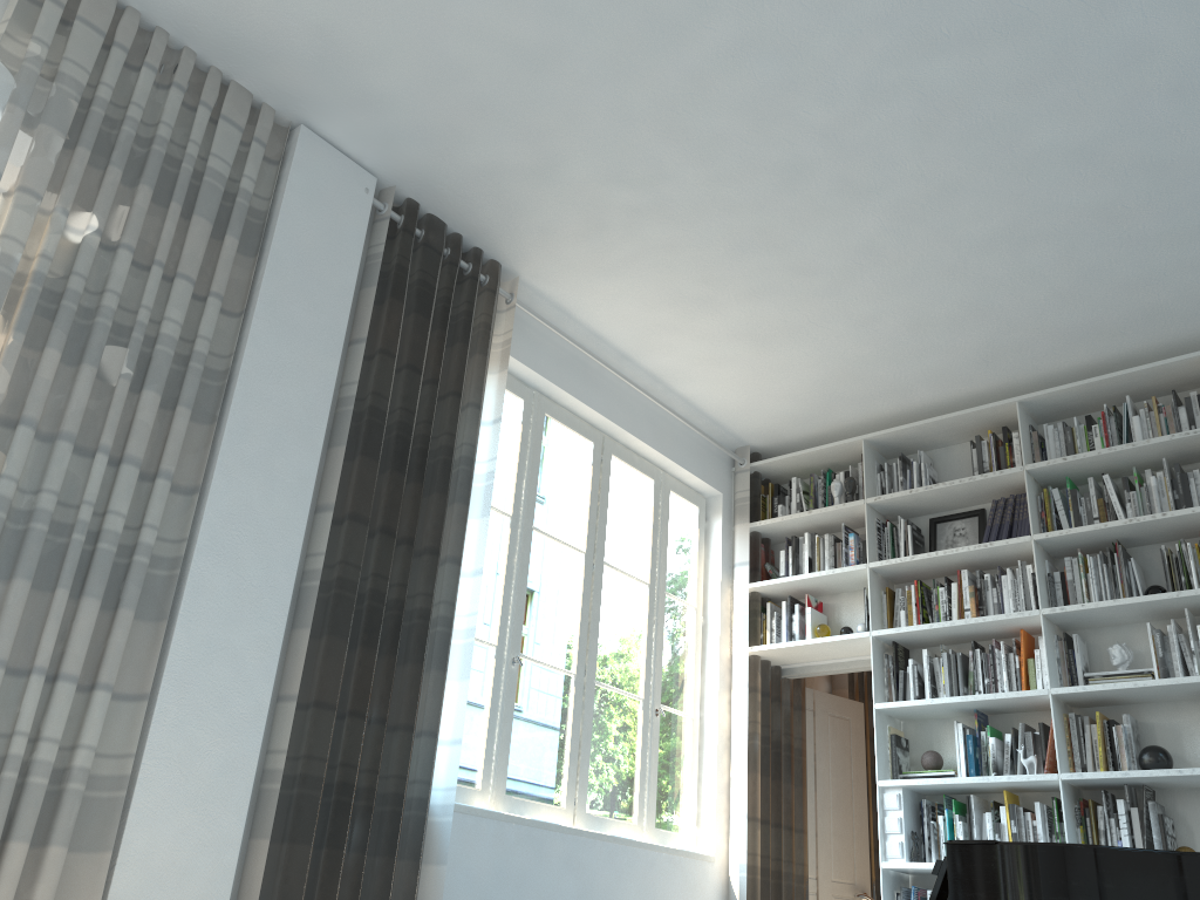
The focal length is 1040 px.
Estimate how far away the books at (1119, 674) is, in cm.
466.1
